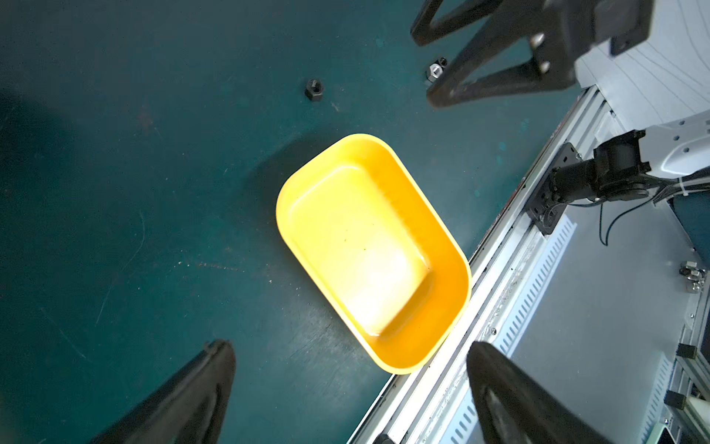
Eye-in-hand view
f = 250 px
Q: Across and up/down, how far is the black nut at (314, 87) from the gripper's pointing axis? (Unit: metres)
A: Go 0.051 metres left and 0.080 metres up.
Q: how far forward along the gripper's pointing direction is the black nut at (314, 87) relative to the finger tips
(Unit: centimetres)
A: Looks like 32.0 centimetres.
